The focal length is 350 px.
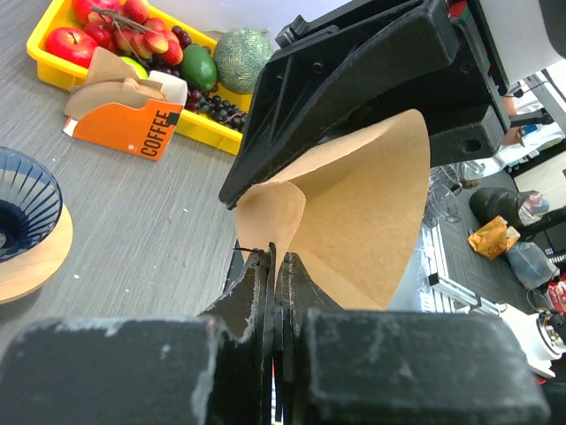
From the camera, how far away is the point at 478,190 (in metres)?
3.465

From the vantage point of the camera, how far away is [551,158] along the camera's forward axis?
380.8cm

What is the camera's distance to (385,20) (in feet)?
0.416

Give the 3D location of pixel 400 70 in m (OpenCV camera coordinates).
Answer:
(0.043, -0.053, 0.128)

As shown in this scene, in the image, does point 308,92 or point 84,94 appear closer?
point 308,92

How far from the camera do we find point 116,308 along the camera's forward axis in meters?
0.434

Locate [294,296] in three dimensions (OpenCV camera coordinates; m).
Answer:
(0.003, 0.022, 0.092)

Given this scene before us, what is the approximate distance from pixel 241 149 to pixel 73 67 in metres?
0.453

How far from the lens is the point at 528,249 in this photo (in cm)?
308.2

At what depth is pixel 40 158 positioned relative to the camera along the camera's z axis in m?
0.469

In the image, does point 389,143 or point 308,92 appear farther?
point 308,92

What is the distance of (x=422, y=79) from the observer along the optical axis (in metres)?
0.147

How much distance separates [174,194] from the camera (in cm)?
56.2

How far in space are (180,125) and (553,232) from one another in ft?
11.811

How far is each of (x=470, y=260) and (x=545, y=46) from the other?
3043 mm

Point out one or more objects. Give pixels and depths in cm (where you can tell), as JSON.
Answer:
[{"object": "table", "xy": [133, 230], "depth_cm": 49.5}, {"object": "dripper", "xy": [18, 208], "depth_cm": 29.2}, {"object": "tray", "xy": [217, 135], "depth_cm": 62.2}, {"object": "coffee filter", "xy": [354, 204], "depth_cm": 15.3}, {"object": "box", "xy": [123, 123], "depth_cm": 49.6}, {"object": "smooth pale wooden ring", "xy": [40, 257]}]

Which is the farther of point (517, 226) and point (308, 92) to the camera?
point (517, 226)

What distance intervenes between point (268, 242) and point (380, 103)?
90 millimetres
